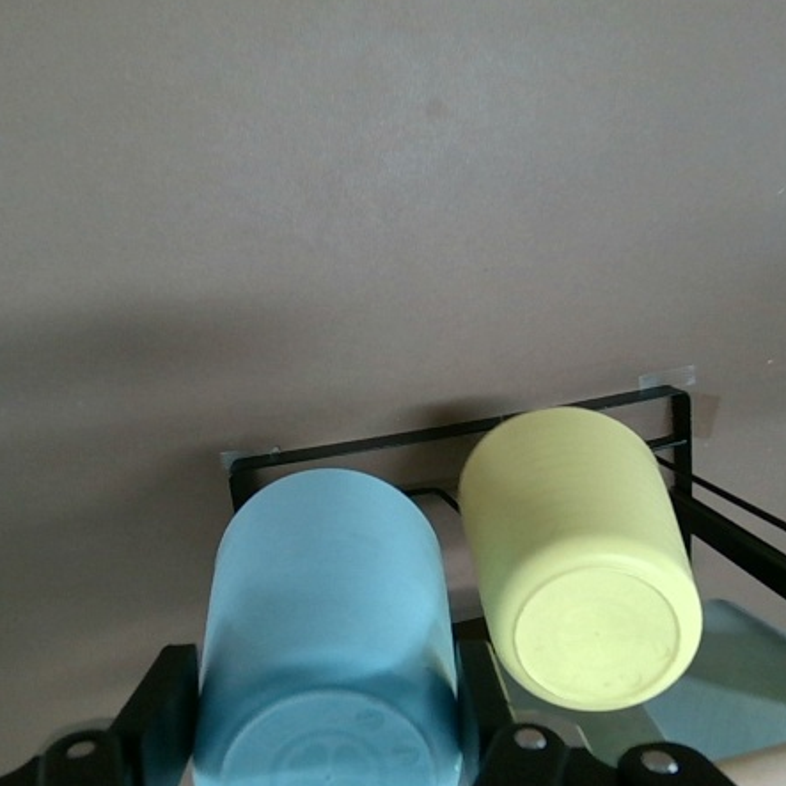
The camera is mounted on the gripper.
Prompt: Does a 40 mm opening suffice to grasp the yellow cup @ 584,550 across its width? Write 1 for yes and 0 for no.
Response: 0

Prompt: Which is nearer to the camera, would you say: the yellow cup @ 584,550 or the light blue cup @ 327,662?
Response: the light blue cup

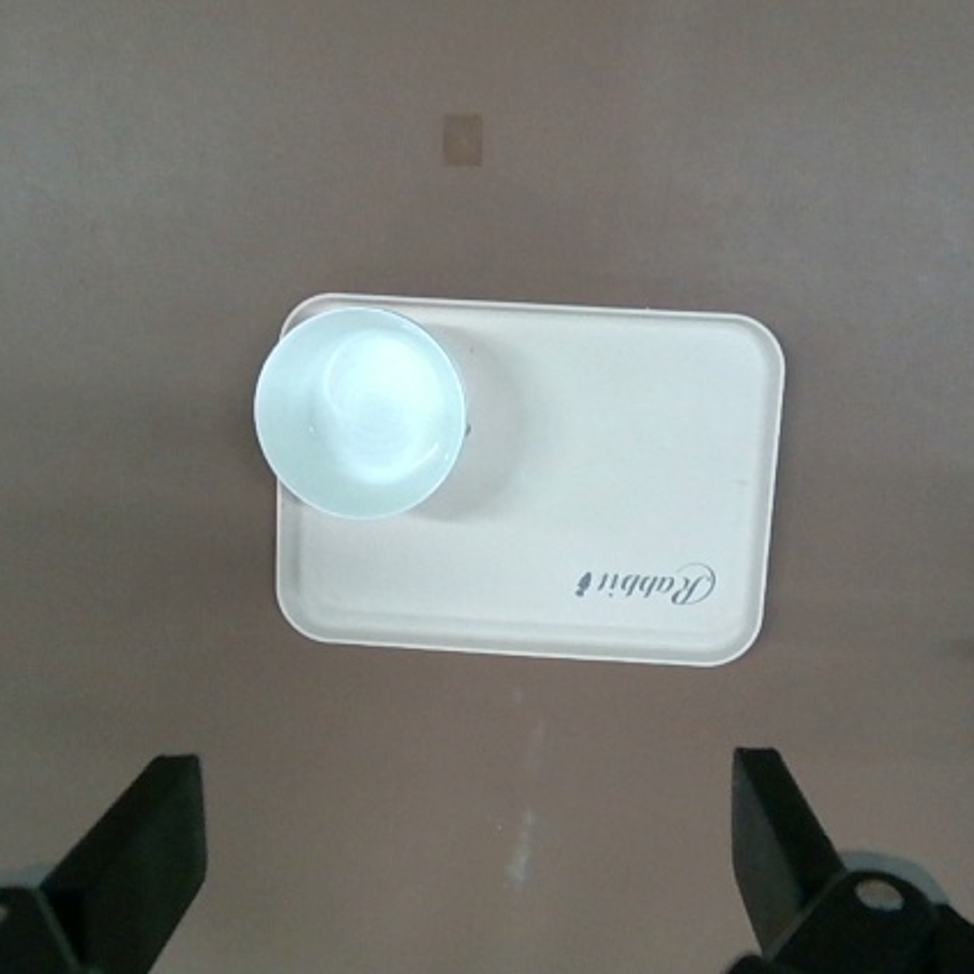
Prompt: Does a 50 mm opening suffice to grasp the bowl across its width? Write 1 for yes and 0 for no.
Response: 0

